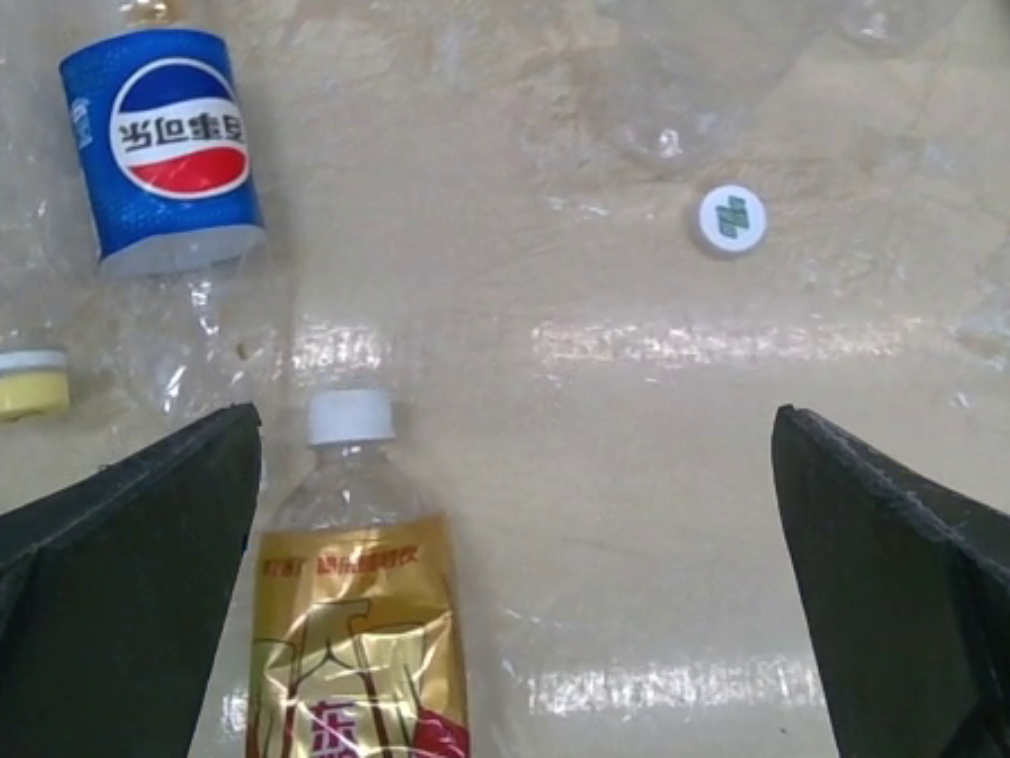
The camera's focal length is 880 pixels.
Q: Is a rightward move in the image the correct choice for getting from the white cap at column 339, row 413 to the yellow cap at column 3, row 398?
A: no
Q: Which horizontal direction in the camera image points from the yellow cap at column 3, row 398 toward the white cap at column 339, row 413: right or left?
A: right
